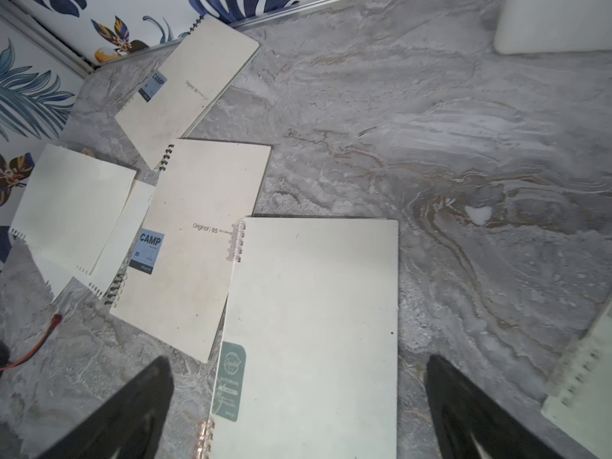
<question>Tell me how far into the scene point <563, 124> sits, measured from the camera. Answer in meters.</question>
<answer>0.247 meters</answer>
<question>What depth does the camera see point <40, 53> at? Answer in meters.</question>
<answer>0.593 meters</answer>
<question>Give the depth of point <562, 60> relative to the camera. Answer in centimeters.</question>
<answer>26.4 centimeters</answer>
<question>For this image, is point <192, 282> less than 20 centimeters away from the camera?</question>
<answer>no</answer>
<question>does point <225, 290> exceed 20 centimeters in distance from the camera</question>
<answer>yes</answer>
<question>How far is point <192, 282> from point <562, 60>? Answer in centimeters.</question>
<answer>47.3 centimeters</answer>
